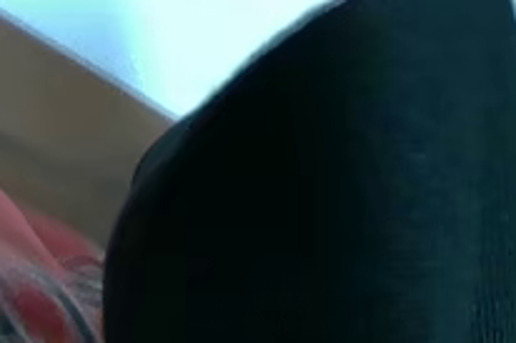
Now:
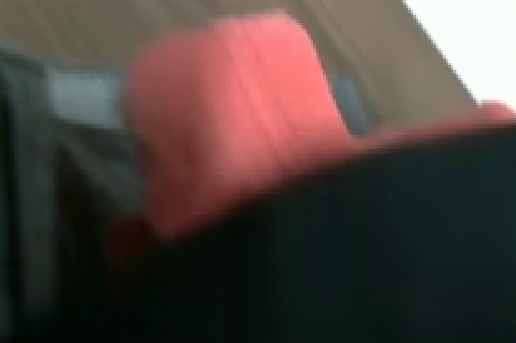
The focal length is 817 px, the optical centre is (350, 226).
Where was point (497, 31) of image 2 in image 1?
out of view
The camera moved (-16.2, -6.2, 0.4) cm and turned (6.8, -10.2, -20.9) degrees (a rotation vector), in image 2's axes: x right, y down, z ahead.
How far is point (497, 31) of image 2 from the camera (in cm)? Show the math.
Same point in image 1: out of view, so can't triangulate
Estimated depth ≈ 42.2 cm
